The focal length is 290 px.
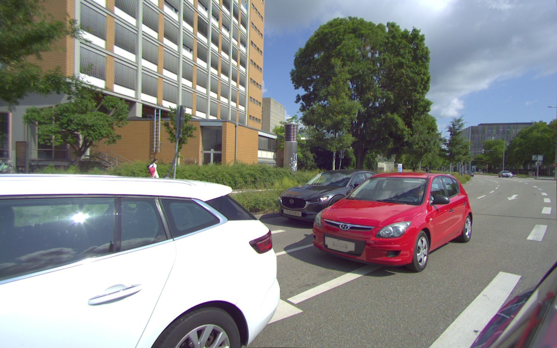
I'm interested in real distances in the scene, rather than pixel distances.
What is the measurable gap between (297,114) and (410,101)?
48.6ft

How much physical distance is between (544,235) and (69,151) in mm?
31105

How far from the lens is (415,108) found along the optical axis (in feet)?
102

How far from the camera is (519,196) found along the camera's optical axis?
1691 cm

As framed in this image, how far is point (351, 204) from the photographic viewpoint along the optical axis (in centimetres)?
495

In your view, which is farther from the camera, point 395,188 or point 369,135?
point 369,135

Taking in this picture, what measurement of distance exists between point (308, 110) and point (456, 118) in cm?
2448

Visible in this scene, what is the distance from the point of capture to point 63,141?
73.5 ft

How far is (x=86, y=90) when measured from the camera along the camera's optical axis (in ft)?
20.5

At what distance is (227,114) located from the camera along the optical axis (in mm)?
49596

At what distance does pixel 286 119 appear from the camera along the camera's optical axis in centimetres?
2452

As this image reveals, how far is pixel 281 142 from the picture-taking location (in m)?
23.8

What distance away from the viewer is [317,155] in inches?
1751

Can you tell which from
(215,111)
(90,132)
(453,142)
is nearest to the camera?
(90,132)

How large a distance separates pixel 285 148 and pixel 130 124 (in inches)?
617

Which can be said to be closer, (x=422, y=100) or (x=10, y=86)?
(x=10, y=86)

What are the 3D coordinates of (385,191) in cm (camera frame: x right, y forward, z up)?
(239, 619, -43)

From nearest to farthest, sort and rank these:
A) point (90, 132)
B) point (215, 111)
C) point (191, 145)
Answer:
point (90, 132) < point (191, 145) < point (215, 111)

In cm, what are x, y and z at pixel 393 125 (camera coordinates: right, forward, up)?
(1248, 3031, 454)

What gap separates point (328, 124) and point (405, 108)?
20853mm

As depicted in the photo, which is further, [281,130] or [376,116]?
[376,116]

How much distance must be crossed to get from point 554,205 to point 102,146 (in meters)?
32.4

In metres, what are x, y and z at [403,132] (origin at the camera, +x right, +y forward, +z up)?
(13.30, 29.71, 3.83)
